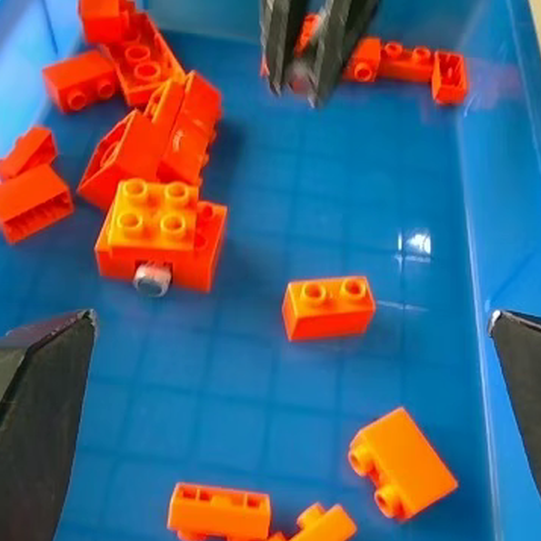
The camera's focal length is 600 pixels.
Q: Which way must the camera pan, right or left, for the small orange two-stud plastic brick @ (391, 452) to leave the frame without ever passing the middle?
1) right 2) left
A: 2)
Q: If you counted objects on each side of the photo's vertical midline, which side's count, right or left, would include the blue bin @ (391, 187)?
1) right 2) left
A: 1)
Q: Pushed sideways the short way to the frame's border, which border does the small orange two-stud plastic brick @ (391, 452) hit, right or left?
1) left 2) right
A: 2)
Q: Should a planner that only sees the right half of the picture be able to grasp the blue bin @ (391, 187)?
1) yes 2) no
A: 1)
